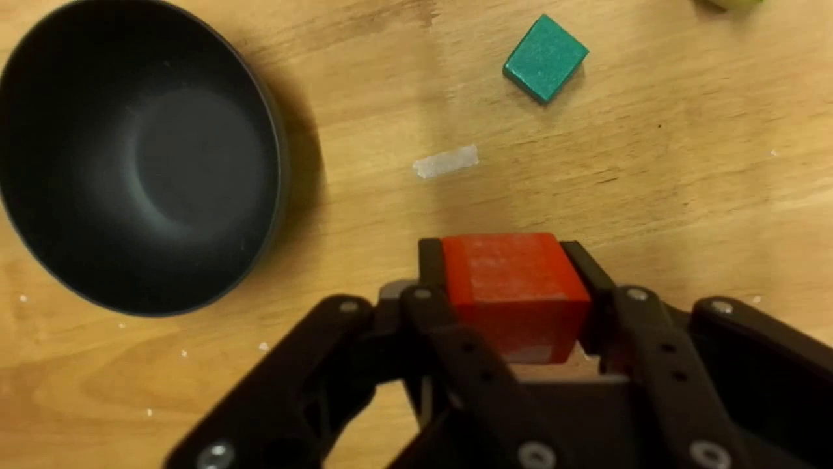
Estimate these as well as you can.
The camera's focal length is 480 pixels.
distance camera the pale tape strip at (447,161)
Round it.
Approx. 30 centimetres
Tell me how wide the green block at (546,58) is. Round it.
Approx. 3 centimetres
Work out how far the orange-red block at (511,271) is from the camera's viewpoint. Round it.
Approx. 14 centimetres
